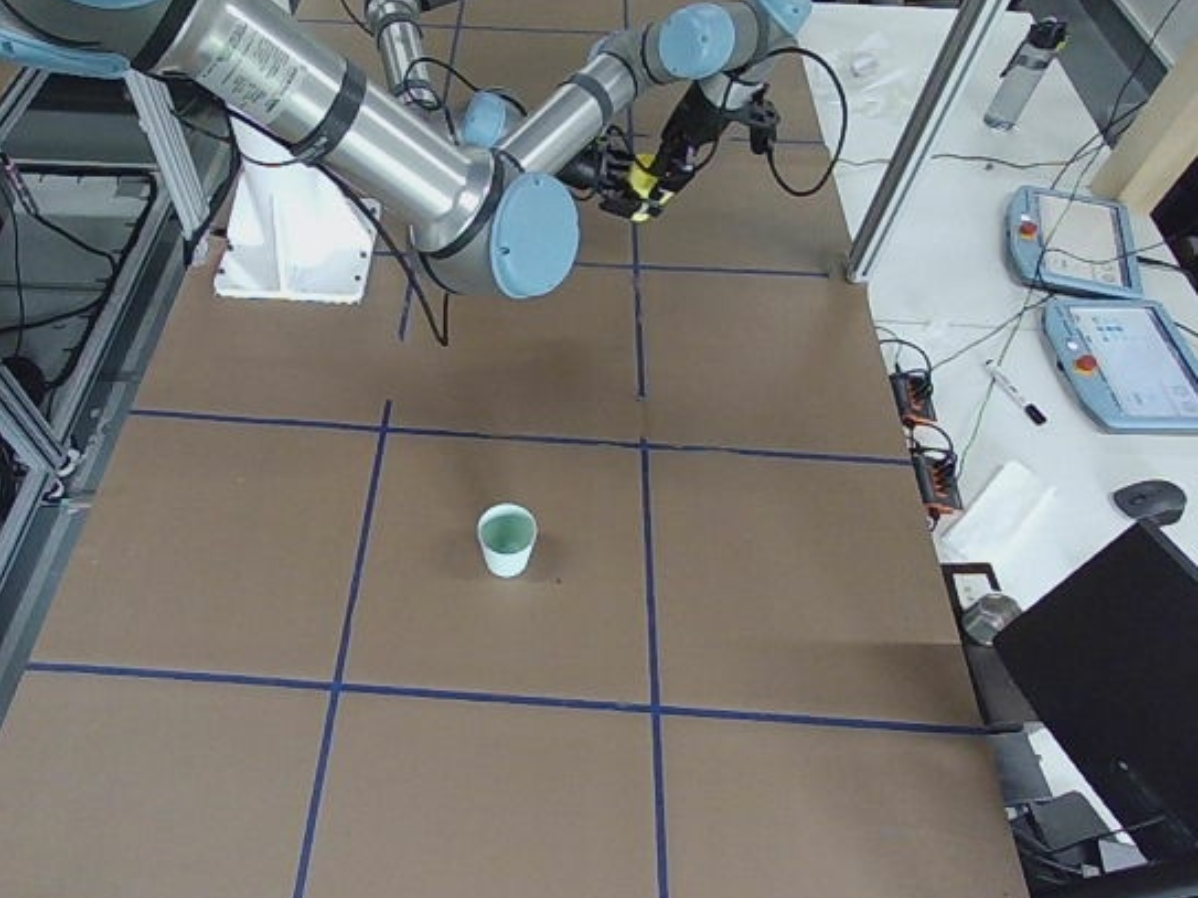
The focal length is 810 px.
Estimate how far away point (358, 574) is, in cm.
111.5
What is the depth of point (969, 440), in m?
1.36
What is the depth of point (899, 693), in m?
1.02
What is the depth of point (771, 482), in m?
1.20
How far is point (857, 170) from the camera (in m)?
1.80
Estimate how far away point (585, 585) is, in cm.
110.4
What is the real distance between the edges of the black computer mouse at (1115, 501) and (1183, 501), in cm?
9.6
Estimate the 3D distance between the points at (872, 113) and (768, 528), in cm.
128.4
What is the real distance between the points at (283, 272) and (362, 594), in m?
0.62
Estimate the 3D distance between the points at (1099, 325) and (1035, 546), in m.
0.53
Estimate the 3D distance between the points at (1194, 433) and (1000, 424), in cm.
30.8
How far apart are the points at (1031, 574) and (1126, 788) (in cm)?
41.6
